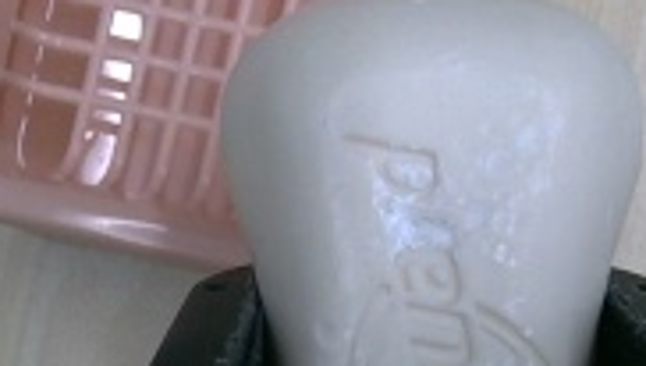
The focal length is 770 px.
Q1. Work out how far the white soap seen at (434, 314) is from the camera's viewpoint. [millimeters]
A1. Around 71 millimeters.

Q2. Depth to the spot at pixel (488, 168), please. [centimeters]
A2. The camera is 7.2 centimeters from the spot at pixel (488, 168).

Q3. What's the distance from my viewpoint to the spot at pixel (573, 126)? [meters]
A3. Its depth is about 0.074 meters.

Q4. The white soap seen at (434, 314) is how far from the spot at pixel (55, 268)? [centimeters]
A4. Approximately 11.7 centimeters.

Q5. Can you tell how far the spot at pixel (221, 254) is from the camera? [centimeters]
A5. Somewhere near 13.2 centimeters.

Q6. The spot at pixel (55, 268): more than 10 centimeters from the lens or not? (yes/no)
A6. Yes

